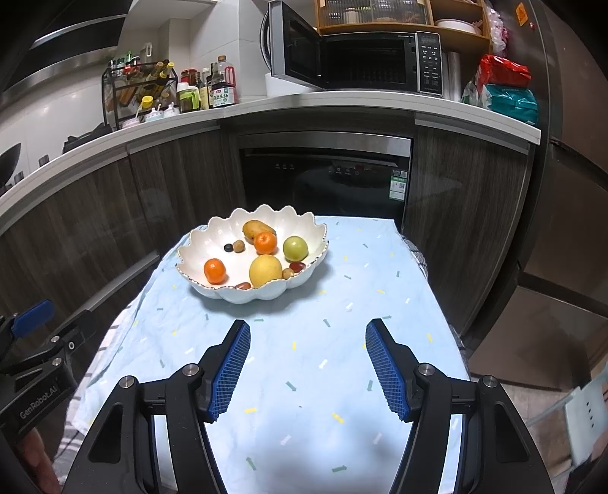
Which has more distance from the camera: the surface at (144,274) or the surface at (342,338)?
the surface at (144,274)
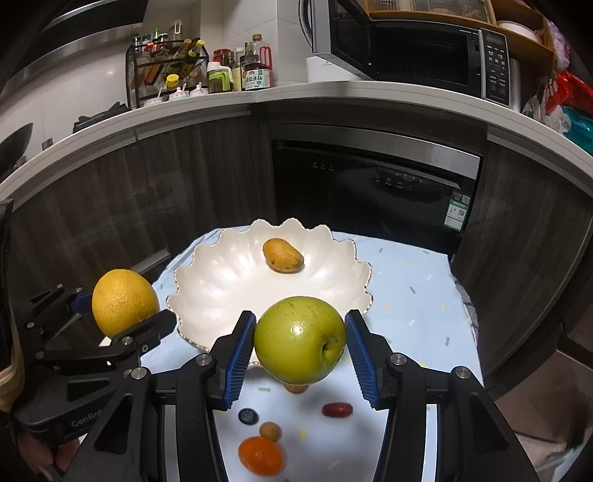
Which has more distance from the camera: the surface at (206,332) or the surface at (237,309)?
the surface at (237,309)
